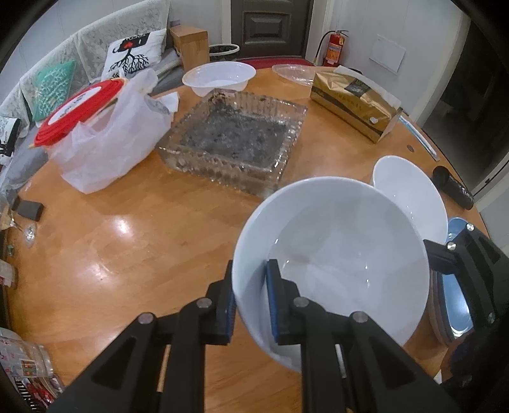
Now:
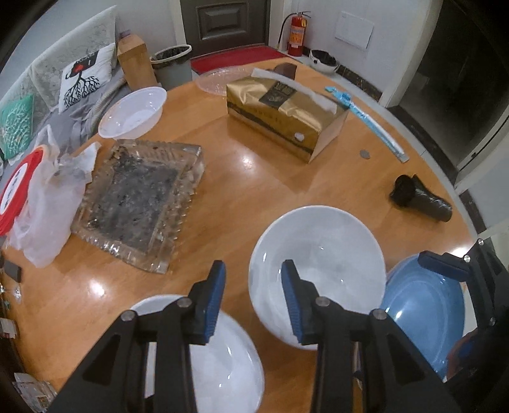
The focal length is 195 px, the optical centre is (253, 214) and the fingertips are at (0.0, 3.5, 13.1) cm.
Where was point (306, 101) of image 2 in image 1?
[377, 97]
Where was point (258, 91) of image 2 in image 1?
[343, 82]
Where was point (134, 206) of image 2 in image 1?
[231, 143]
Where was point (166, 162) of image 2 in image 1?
[267, 116]
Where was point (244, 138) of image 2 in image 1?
[325, 117]
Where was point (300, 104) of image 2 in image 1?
[374, 98]
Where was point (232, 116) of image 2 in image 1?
[314, 99]
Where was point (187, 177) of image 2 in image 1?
[297, 126]
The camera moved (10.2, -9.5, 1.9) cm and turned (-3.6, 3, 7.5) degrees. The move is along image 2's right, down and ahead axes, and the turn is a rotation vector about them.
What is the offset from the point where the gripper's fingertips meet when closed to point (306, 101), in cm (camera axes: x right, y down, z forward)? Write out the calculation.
In image 1: (377, 97)
Lens distortion: too large to triangulate
Depth by eye ~ 20.9 cm
Right of the camera ~ 6.6 cm
Down from the camera ~ -14.3 cm
Offset = (right, down, depth) - fingertips = (6.6, -14.3, 20.9) - (0.0, 3.5, 13.1) = (6.6, -17.8, 7.8) cm
Between the fingers? no
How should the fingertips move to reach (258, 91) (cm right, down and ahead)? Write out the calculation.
In image 1: (343, 82)
Lens distortion: too large to triangulate
Depth by eye ~ 22.6 cm
Right of the camera ~ 0.7 cm
Down from the camera ~ -16.7 cm
Offset = (right, down, depth) - fingertips = (0.7, -16.7, 22.6) - (0.0, 3.5, 13.1) = (0.7, -20.2, 9.5) cm
Between the fingers? no
